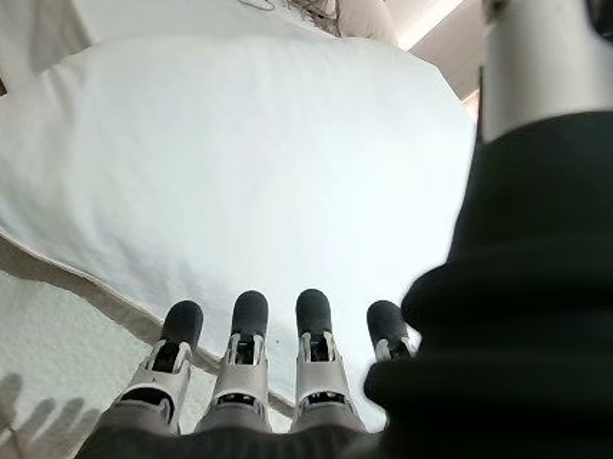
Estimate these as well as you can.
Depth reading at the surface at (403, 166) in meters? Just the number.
0.656
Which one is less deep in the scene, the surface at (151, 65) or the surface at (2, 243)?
surface at (2, 243)
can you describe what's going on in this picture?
a robot hand with pale segments and black tips is reaching over a big, smooth piece of white fabric with a rounded outline. a paler textured surface shows at the lower left with the shadow of fingers on it, and a thick black ribbed part of the robot blocks much of the right side.
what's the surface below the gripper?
white fabric, seemingly bedding
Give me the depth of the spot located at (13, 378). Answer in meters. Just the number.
0.348
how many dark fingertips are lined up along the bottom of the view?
there are four dark fingertips in a row.
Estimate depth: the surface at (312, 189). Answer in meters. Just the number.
0.481
